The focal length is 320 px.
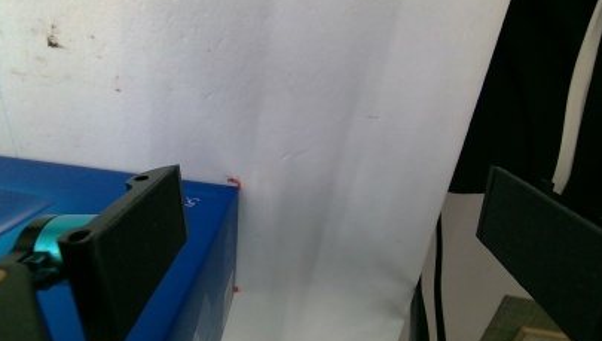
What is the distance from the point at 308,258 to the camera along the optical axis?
0.801 ft

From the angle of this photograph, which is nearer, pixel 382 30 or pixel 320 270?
pixel 382 30

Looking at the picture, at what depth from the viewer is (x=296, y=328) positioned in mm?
271

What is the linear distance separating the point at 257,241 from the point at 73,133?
0.14 metres

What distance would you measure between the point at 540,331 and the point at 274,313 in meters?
1.42

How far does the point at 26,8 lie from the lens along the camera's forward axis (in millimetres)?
185

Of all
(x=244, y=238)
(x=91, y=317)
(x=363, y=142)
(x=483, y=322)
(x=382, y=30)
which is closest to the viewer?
(x=91, y=317)

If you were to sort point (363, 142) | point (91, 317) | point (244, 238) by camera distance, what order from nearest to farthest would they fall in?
point (91, 317)
point (363, 142)
point (244, 238)

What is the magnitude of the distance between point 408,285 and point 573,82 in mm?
220

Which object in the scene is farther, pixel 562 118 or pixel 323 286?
pixel 562 118

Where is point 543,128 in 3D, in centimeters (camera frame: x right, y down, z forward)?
(21.8, -3.7, 28.6)

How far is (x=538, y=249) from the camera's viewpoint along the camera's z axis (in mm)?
78

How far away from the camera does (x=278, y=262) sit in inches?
9.71

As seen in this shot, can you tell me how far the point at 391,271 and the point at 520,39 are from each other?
0.22 metres

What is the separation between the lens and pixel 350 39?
184 millimetres

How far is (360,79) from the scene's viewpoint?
0.19 meters

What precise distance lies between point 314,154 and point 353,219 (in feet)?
0.19

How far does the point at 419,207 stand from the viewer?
0.23 metres

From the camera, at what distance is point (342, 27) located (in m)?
0.18

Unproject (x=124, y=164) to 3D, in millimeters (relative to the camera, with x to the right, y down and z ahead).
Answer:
(-121, -4, 220)

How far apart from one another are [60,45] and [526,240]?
24.7 centimetres

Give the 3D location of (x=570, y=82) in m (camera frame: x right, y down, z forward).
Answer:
(0.228, -0.074, 0.270)

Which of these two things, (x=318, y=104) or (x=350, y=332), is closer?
(x=318, y=104)
